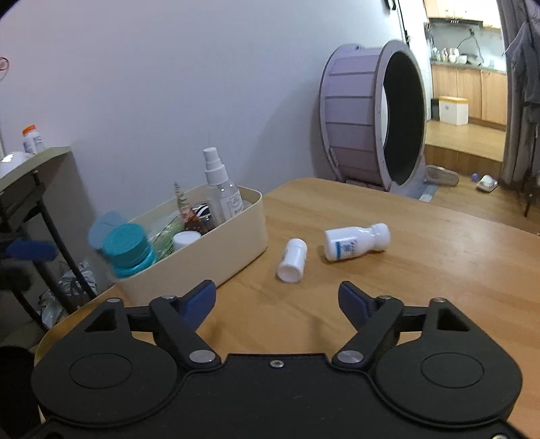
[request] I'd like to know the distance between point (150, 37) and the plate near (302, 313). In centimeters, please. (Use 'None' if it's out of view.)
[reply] None
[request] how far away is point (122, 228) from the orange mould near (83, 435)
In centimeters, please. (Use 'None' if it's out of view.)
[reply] None
[request] Distance of the small white bottle near (292, 260) from camera < 60 cm? Reply YES or NO. (Use 'None' if it's out of view.)
[reply] YES
[request] wooden table visible? Reply YES or NO.
[reply] YES
